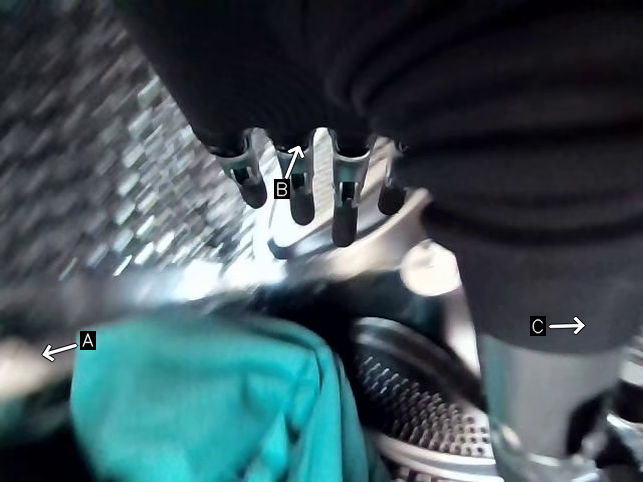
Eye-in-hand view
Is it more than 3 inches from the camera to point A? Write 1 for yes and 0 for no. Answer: 1
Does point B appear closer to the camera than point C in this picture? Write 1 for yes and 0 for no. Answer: 0
